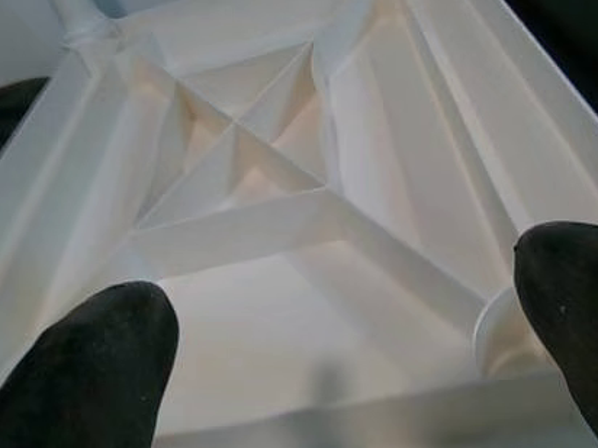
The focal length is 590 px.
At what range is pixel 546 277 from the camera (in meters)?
0.093

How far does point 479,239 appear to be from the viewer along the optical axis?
25.5cm

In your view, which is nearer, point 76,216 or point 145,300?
point 145,300

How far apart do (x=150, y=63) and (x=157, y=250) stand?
0.223m

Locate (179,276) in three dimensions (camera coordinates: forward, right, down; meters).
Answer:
(0.304, -0.062, 0.027)

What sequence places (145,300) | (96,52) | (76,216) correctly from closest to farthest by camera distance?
(145,300)
(76,216)
(96,52)

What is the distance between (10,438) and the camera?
6.2 centimetres

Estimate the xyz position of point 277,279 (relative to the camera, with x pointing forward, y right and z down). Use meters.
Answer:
(0.283, -0.010, 0.026)

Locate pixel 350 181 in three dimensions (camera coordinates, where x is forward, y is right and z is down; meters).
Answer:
(0.313, 0.027, -0.023)

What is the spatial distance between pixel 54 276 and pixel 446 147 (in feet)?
0.714

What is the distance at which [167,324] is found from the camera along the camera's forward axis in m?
0.099

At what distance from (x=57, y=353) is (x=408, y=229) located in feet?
0.734

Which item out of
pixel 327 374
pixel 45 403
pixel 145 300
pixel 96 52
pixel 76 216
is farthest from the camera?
pixel 96 52

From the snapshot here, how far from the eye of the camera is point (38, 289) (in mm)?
301

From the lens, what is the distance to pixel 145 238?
0.303m

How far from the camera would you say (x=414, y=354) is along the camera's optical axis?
9.25 inches

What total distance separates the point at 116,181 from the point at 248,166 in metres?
0.089

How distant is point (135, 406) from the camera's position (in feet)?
0.271

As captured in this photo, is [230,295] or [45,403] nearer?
[45,403]

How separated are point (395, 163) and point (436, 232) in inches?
2.40

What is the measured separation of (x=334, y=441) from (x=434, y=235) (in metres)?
0.106

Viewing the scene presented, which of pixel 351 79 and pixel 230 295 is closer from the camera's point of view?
pixel 230 295

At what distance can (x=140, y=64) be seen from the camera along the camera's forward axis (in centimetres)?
47.3
